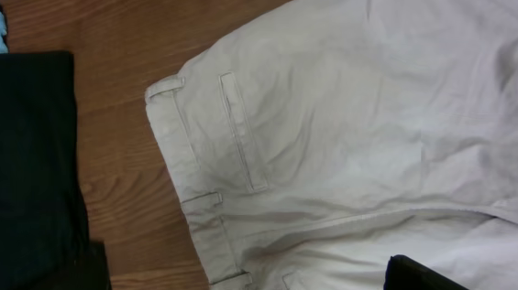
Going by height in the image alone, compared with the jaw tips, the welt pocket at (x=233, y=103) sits higher.
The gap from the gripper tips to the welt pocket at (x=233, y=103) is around 29 centimetres.
